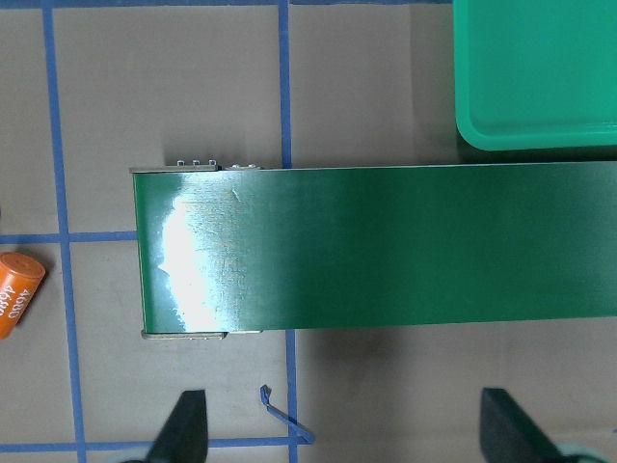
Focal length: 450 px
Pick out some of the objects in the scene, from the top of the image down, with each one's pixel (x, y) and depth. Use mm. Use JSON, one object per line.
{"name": "blue tape strip", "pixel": [283, 40], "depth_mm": 459}
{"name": "green plastic tray", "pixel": [529, 73], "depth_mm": 464}
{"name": "blue tape strip", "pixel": [120, 235], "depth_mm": 476}
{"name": "blue tape strip", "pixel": [50, 237], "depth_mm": 475}
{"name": "orange pill bottle", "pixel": [20, 275], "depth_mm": 439}
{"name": "blue tape strip", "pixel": [290, 341], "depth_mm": 493}
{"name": "blue tape strip", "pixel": [265, 393], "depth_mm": 496}
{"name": "blue tape strip", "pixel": [264, 441], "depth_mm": 504}
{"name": "blue tape strip", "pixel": [40, 447], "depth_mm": 500}

